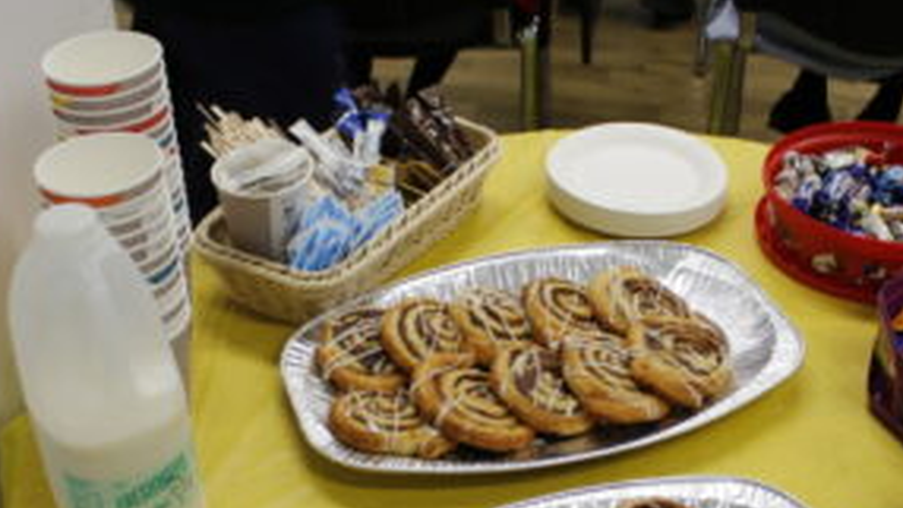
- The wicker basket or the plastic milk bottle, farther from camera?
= wicker basket
